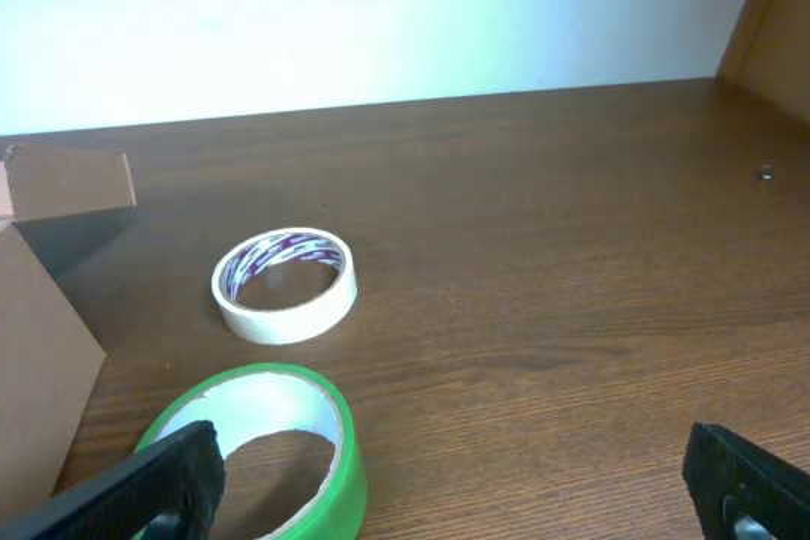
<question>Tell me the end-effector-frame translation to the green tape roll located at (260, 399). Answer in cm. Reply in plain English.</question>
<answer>Go 10 centimeters left, 9 centimeters down and 12 centimeters forward.</answer>
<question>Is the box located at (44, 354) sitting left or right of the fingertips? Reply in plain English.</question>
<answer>Looks like left.</answer>
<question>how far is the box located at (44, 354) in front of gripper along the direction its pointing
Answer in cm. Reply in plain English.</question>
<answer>13 centimeters forward.</answer>
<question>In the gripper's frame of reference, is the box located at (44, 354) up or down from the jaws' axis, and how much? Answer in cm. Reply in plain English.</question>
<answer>For the arm to point straight at the box located at (44, 354), its up/down shift in the gripper's frame is 7 centimeters down.</answer>
